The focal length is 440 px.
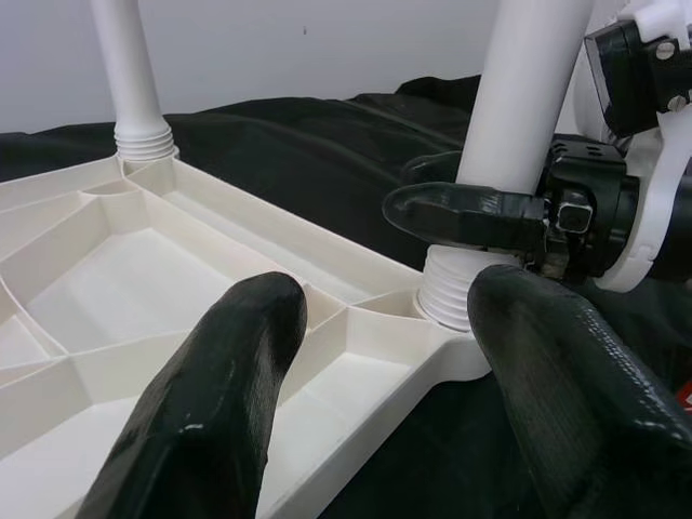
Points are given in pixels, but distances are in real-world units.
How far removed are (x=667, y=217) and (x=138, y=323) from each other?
257 mm

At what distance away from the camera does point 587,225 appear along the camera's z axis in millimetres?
174

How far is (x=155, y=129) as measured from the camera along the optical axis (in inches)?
14.12

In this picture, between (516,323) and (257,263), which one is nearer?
(516,323)

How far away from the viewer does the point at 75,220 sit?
0.292m

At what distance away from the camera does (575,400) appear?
2.45 inches

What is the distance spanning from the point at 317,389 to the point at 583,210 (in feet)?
0.474

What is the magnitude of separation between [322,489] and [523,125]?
16.5 centimetres

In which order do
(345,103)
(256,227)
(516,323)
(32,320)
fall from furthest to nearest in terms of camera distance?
1. (345,103)
2. (256,227)
3. (32,320)
4. (516,323)

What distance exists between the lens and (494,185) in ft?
0.609

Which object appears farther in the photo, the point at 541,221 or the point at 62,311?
the point at 62,311

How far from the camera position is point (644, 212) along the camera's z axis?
0.165m

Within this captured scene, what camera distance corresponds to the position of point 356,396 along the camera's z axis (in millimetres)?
217

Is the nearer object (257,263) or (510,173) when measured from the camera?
(510,173)

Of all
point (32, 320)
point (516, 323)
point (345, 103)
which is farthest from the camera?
point (345, 103)

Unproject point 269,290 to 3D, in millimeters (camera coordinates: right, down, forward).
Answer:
(-16, 6, 86)

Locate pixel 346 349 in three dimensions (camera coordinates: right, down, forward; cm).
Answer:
(-0.2, 4.9, 23.8)

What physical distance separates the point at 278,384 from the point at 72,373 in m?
0.152

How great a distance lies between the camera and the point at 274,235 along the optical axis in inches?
12.51

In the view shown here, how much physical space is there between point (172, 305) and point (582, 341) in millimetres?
244

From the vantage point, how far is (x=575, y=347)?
0.065 metres

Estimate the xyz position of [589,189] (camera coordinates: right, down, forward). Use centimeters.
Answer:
(9.6, -2.7, 17.6)

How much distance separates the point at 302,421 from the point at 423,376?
0.061m
